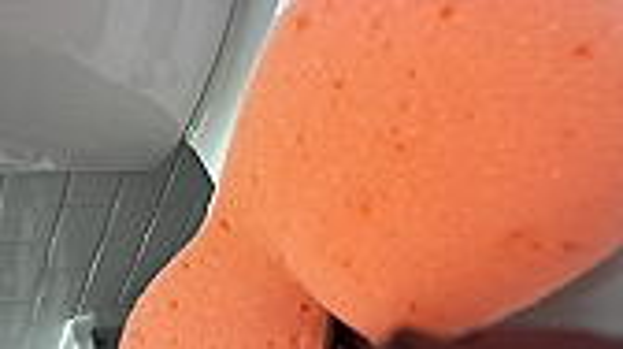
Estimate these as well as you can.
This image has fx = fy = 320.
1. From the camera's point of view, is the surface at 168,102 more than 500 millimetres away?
nope
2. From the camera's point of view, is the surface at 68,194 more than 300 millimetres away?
yep
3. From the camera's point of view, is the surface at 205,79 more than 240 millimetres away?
yep
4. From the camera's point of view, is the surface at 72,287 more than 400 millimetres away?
yep
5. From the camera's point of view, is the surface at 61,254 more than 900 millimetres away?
nope
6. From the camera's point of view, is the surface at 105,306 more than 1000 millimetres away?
nope
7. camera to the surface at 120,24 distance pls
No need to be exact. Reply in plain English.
Around 267 millimetres.
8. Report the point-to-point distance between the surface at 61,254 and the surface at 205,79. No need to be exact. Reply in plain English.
About 501 millimetres apart.
